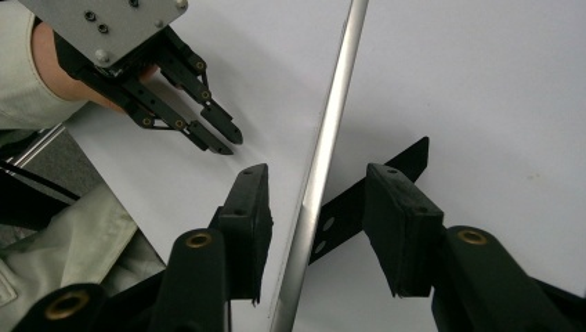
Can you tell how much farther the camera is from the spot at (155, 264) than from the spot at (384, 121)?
8.4 cm.
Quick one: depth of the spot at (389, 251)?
8.2 cm.
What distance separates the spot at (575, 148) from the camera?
22.2 cm.
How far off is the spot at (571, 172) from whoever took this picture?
21.9 cm.
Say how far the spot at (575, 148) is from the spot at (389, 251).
23.5 cm.
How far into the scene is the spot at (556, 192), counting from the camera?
21.7 cm.
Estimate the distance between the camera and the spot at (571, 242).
20.7 cm.
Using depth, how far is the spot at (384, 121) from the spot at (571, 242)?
15.5 cm.
